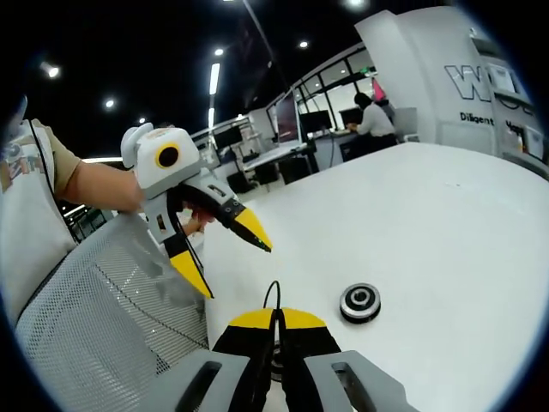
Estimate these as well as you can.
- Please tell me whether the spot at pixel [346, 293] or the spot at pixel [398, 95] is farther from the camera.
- The spot at pixel [398, 95]
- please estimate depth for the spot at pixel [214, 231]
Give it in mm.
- 475 mm
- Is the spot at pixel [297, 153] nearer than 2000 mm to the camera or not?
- Yes
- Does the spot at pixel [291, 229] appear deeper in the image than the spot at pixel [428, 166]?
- No
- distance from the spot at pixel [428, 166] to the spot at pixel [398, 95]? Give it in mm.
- 1966 mm
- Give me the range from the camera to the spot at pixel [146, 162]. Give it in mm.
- 141 mm
